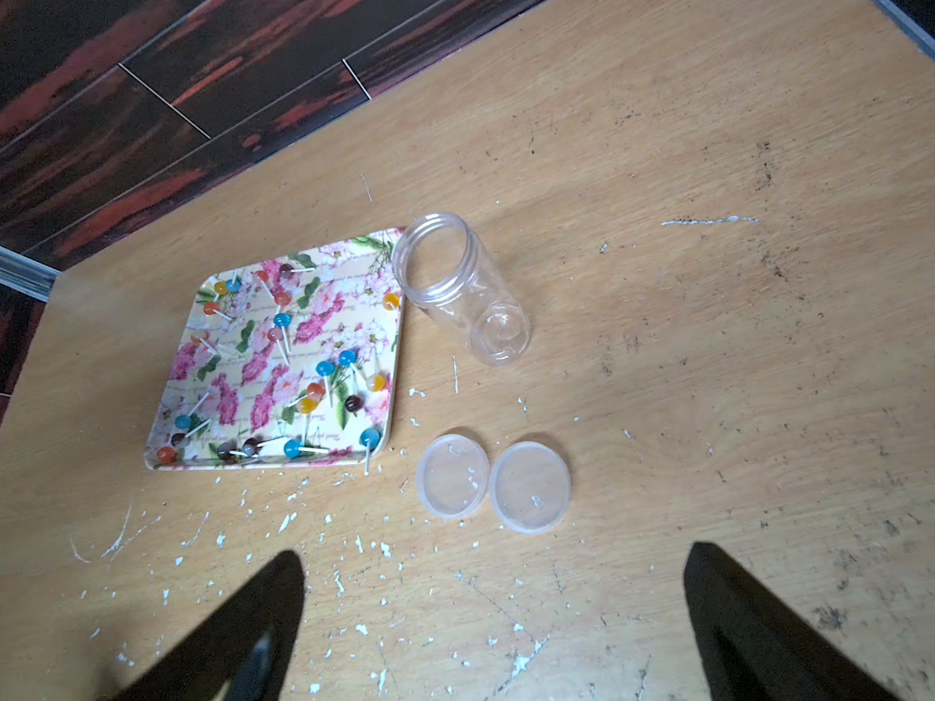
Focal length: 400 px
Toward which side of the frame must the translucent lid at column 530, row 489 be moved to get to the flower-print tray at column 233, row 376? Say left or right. Left.
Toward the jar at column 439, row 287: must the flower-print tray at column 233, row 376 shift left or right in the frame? Right.
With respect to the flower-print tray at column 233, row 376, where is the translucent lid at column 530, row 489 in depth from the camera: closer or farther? Closer.
